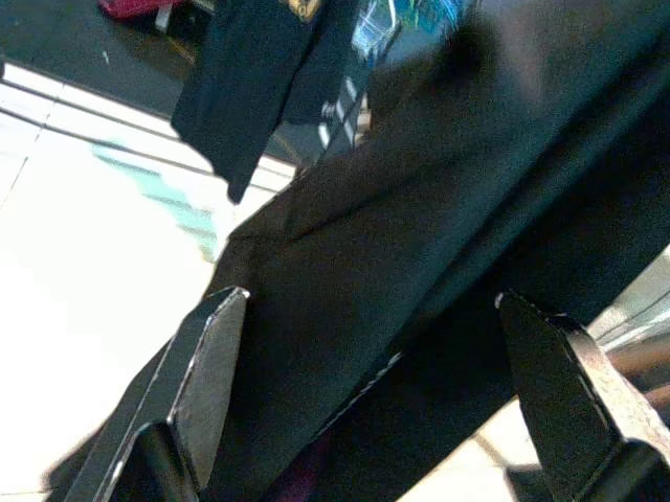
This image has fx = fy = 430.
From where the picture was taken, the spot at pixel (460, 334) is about 0.107 meters away.
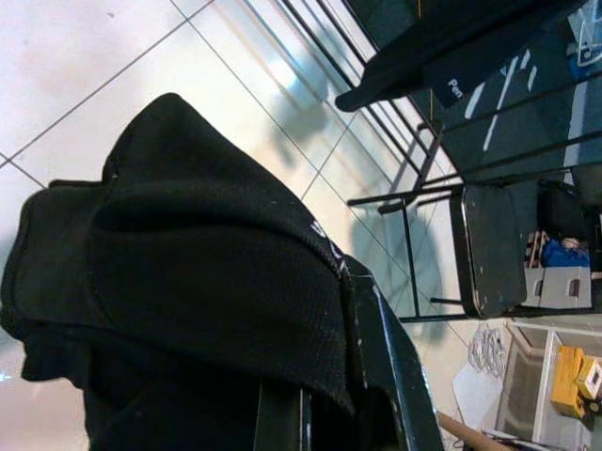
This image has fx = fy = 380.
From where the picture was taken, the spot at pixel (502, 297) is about 1.139 meters away.
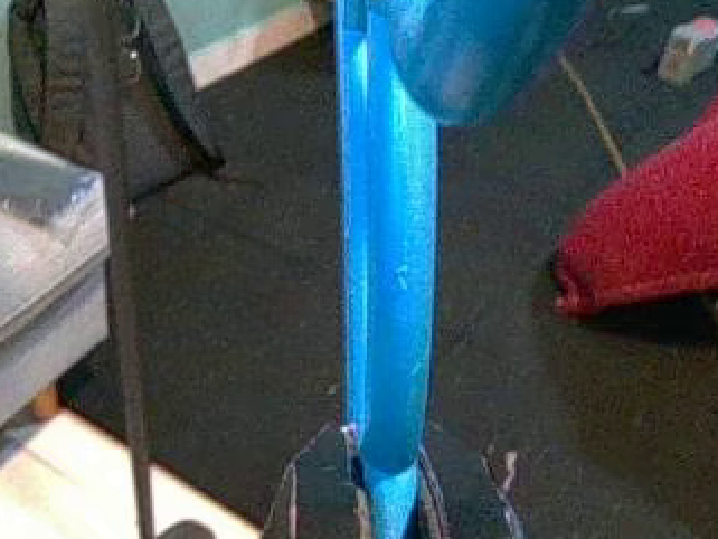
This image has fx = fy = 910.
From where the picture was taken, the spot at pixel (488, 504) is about 0.082 meters away.
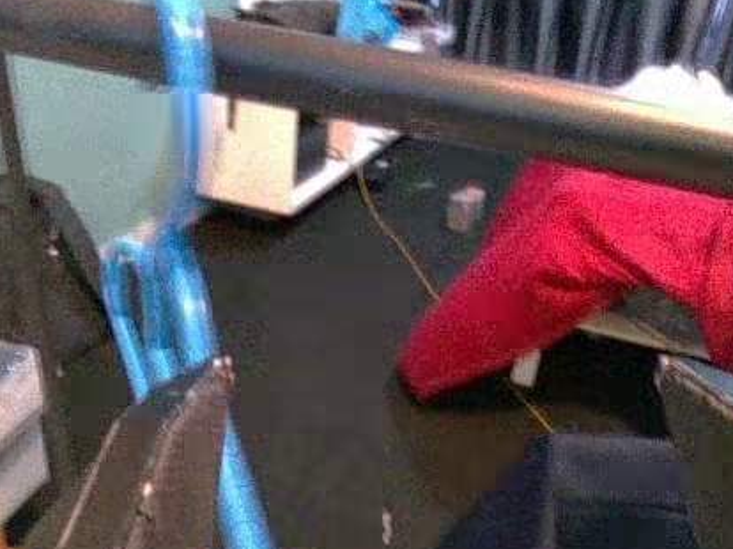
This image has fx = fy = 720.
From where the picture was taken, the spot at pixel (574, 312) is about 1.224 meters away.
